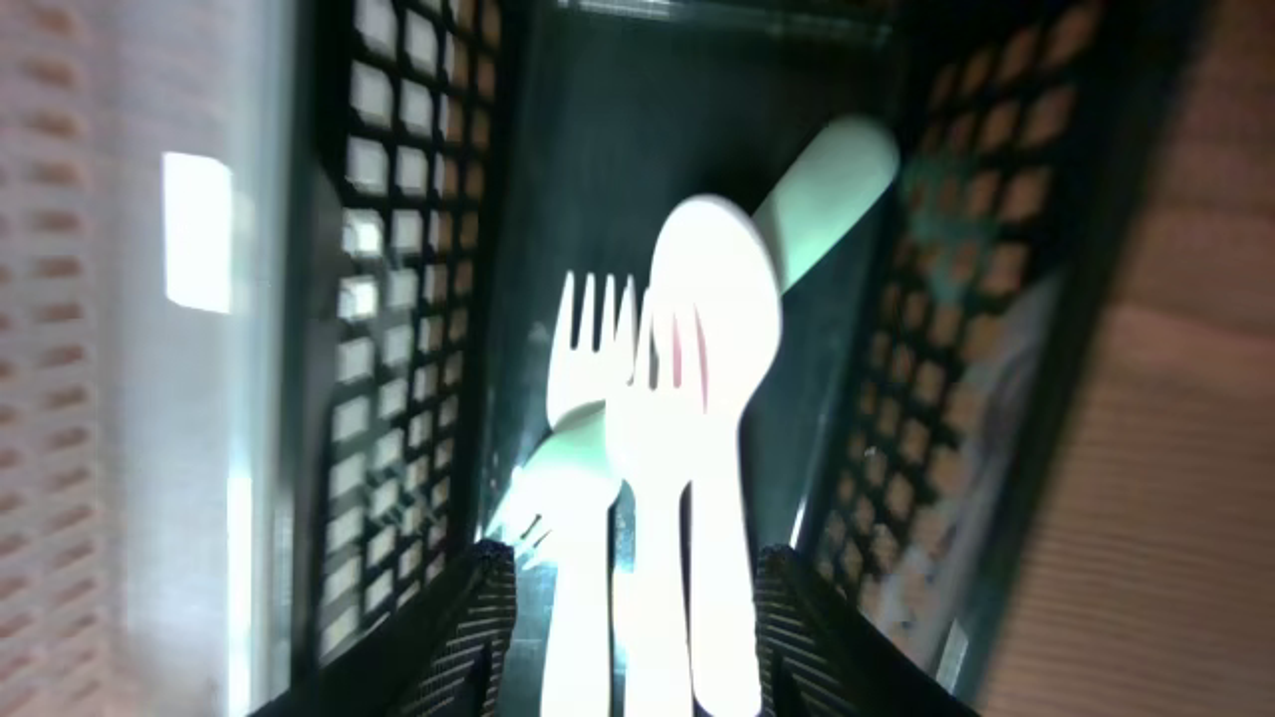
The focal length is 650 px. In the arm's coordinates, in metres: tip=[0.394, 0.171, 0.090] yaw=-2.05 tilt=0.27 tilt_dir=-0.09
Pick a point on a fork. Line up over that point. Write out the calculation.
Fork: at (648, 471)
Going straight down, the gripper lands at: (661, 444)
Gap right in the image ≈ -0.004 m
Gap up in the image ≈ -0.008 m
Image right, in the arm's axes = (cos(yaw), sin(yaw)) = (cos(-2.05), sin(-2.05)) = (-0.461, -0.887)
Image up, in the arm's axes = (-sin(yaw), cos(yaw)) = (0.887, -0.461)
Move = gap right * image right + gap up * image up = -0.004 * (-0.461, -0.887) + (-0.008) * (0.887, -0.461) = (-0.005, 0.007) m
Goal = tip + move = (0.394, 0.171) + (-0.005, 0.007) = (0.389, 0.178) m
Length of the move = sqrt((-0.005)^2 + 0.007^2) = 0.009 m
Lined up already (within 0.02 m)? 0.009 < 0.02, so yes
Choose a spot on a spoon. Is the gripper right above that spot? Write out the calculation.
Spoon: at (710, 265)
Going straight down, the gripper lands at: (661, 444)
Gap right in the image ≈ 0.010 m
Gap up in the image ≈ 0.045 m
Image right, in the arm's axes = (cos(yaw), sin(yaw)) = (cos(-2.05), sin(-2.05)) = (-0.461, -0.887)
Image up, in the arm's axes = (-sin(yaw), cos(yaw)) = (0.887, -0.461)
Move = gap right * image right + gap up * image up = 0.010 * (-0.461, -0.887) + 0.045 * (0.887, -0.461) = (0.035, -0.030) m
Goal = tip + move = (0.394, 0.171) + (0.035, -0.030) = (0.429, 0.141) m
Length of the move = sqrt(0.035^2 + (-0.030)^2) = 0.046 m
Lined up (within 0.02 m)? 0.046 >= 0.02, so no
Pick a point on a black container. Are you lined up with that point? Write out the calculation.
Black container: at (550, 116)
Going straight down, the gripper lands at: (661, 444)
Gap right in the image ≈ -0.032 m
Gap up in the image ≈ 0.083 m
Image right, in the arm's axes = (cos(yaw), sin(yaw)) = (cos(-2.05), sin(-2.05)) = (-0.461, -0.887)
Image up, in the arm's axes = (-sin(yaw), cos(yaw)) = (0.887, -0.461)
Move = gap right * image right + gap up * image up = -0.032 * (-0.461, -0.887) + 0.083 * (0.887, -0.461) = (0.088, -0.010) m
Goal = tip + move = (0.394, 0.171) + (0.088, -0.010) = (0.482, 0.161) m
Length of the move = sqrt(0.088^2 + (-0.010)^2) = 0.089 m
Lined up (within 0.02 m)? 0.089 >= 0.02, so no
